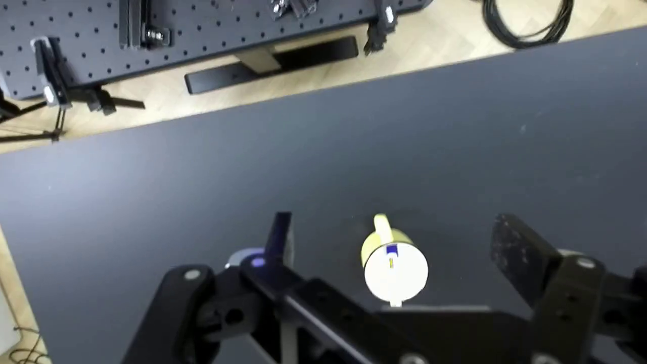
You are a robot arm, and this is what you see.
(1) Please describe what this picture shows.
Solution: The picture shows a dark grey tabletop viewed from above, with a yellow and white mug-like object near black gripper parts, and a perforated dark panel with black fixtures standing over a light wooden floor at the top.
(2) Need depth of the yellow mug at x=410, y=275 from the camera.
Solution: 21.9 inches
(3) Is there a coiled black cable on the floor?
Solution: Yes, a coiled black cable lies on the floor.
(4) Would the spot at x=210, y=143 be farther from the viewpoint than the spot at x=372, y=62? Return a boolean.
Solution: false
